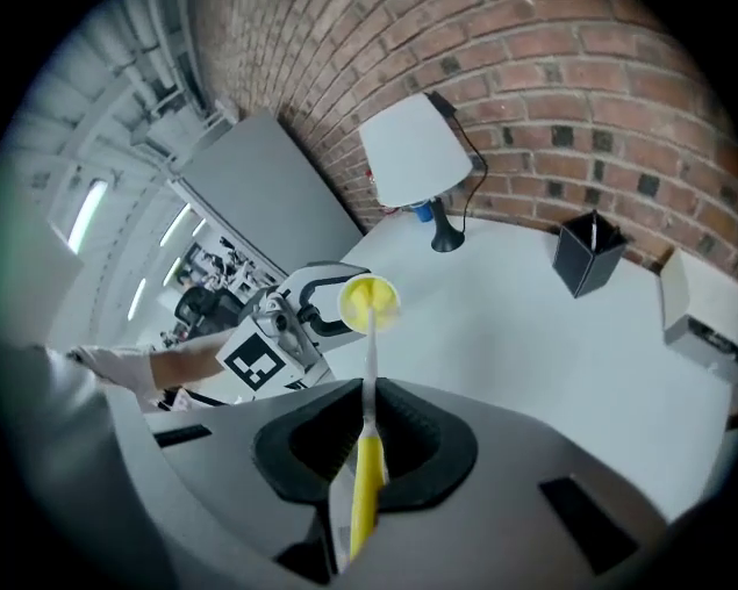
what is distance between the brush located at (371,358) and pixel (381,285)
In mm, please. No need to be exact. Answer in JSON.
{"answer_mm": 95}
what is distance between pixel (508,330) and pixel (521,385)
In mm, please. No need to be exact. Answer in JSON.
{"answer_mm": 98}
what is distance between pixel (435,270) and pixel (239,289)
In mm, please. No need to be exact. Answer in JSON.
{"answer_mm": 3458}
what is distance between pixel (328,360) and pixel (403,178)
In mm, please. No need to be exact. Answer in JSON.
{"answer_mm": 459}
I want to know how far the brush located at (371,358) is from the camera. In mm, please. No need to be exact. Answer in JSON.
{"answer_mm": 121}
